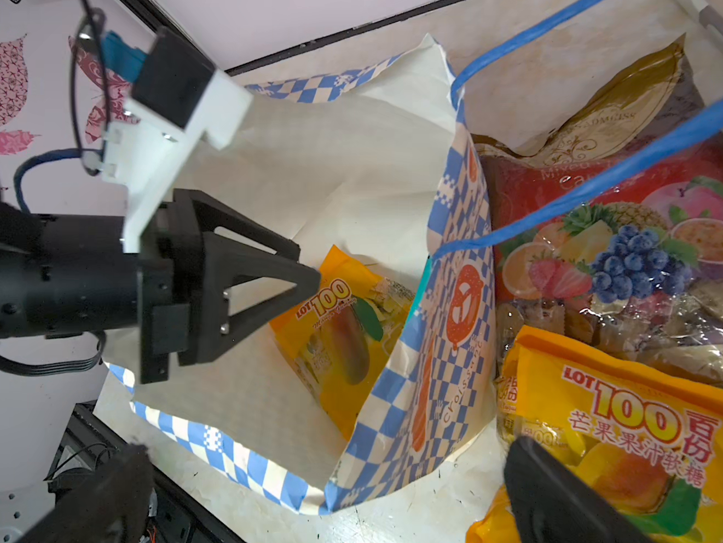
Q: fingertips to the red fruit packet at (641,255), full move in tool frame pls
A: right: 22.9 cm; down: 3.6 cm; forward: 17.0 cm
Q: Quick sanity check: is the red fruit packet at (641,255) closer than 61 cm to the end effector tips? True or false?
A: true
